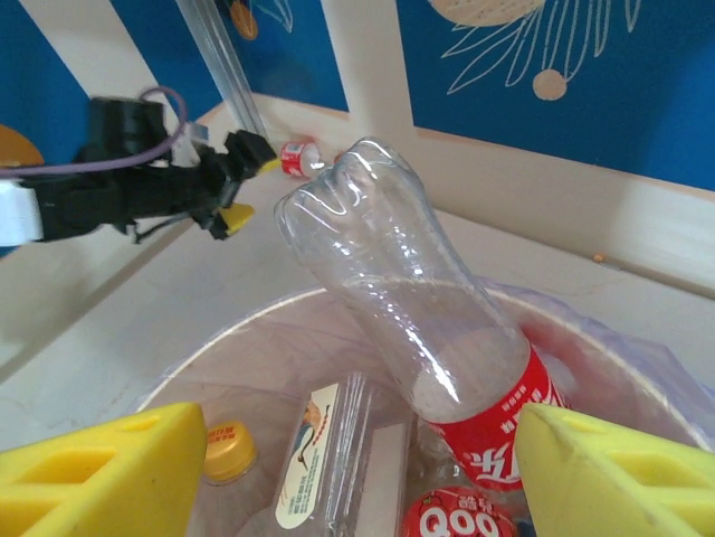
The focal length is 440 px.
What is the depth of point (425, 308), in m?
0.182
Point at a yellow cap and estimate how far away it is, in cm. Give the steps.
Position in the image: (231, 448)
Endpoints: (230, 421), (230, 478)
Apparent span = 478 − 421 = 57 px
Physical span ≈ 2.9 cm
Depth = focal length × physical span / apparent span = 440 × 2.9 / 57 = 22.4 cm
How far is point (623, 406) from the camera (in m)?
0.180
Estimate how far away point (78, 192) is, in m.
0.400
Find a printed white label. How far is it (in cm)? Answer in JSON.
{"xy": [298, 491], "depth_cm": 22.2}
